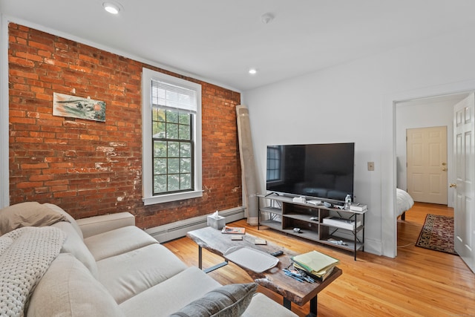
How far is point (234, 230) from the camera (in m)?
2.445
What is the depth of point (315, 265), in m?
1.610
